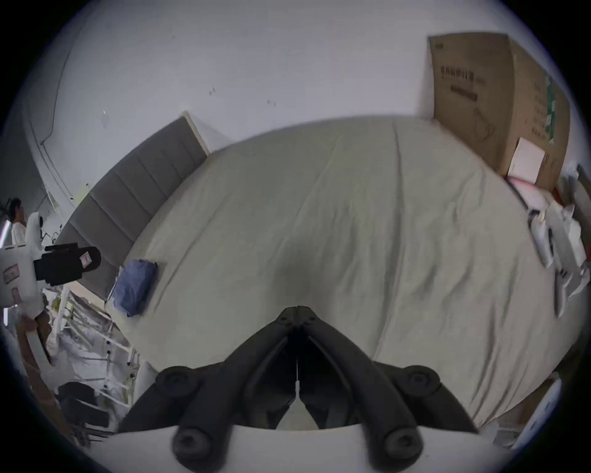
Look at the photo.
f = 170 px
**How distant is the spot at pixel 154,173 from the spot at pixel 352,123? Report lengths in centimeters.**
About 104.6 centimeters.

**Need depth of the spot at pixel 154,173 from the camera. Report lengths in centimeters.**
Roughly 70.1 centimeters.

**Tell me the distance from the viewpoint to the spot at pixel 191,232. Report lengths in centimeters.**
The camera is 47.2 centimeters from the spot at pixel 191,232.

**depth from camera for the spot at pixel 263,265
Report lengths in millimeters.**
Looks like 323 millimeters.

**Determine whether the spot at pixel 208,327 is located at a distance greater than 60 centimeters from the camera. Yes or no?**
No

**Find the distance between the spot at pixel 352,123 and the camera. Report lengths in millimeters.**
The camera is 690 millimeters from the spot at pixel 352,123.

